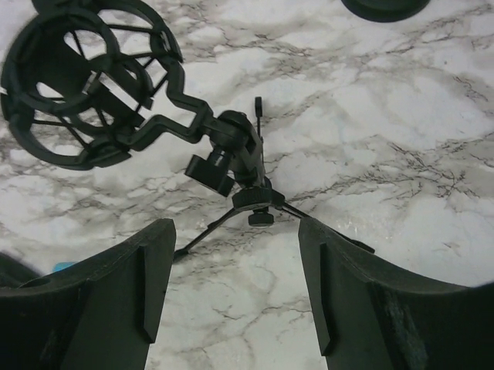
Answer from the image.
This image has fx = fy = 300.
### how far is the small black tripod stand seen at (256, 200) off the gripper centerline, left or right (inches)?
right by 0.4 in

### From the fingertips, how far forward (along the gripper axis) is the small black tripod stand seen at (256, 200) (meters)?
0.022 m

